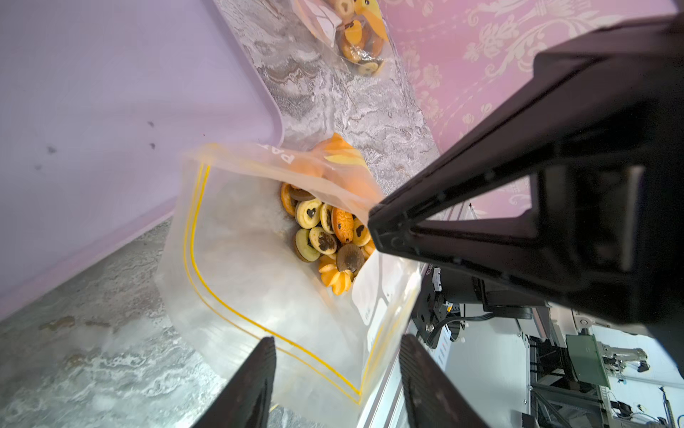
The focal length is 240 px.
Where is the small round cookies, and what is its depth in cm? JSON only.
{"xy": [323, 237], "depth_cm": 22.8}
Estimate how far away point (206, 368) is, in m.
0.163
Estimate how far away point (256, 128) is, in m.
0.223
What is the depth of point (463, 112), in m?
0.556
